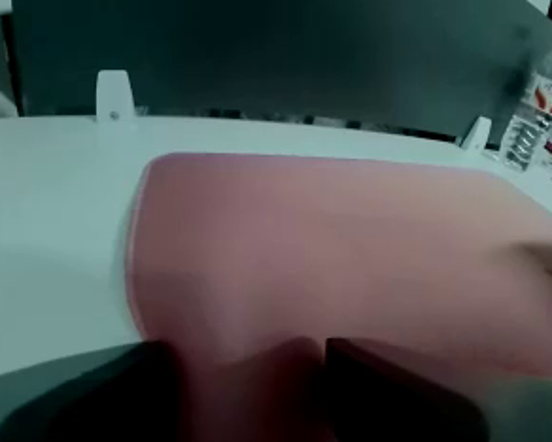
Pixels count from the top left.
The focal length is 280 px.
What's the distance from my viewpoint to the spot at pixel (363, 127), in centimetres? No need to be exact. 37 centimeters.
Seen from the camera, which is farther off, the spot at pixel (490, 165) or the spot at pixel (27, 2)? The spot at pixel (490, 165).
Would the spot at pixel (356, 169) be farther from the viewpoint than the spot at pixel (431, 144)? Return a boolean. False
